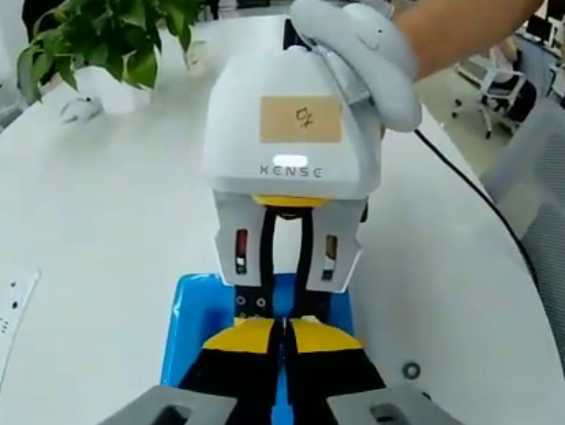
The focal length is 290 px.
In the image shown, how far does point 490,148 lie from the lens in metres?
1.68

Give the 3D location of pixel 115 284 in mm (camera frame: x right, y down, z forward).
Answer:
(-167, 76, 249)

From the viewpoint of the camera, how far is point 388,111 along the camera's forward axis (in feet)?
0.29

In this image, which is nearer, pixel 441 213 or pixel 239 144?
pixel 239 144

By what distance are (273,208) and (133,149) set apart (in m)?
0.36

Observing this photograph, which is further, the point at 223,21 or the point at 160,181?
the point at 223,21

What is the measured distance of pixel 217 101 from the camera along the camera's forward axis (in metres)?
0.09

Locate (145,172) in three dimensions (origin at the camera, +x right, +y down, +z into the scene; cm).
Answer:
(-19.3, -5.3, 37.2)

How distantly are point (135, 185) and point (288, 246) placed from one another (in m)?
0.23

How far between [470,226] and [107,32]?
1.975 feet

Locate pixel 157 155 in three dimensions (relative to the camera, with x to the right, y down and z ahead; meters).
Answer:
(-0.188, -0.084, 0.400)

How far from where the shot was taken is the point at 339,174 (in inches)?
3.39

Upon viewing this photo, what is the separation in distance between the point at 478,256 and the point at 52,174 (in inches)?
24.89

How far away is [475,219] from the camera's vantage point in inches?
11.58

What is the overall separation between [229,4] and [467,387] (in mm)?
6720

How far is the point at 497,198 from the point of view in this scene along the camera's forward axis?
0.33 m

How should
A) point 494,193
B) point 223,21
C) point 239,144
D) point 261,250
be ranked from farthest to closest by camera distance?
point 223,21 → point 494,193 → point 261,250 → point 239,144

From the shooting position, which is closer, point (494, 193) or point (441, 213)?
point (441, 213)

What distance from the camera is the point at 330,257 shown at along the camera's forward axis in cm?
15.7

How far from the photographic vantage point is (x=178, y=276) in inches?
10.24

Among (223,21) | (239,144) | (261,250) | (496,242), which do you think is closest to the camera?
(239,144)

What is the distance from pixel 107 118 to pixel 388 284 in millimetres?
600

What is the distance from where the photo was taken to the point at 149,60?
40.8cm
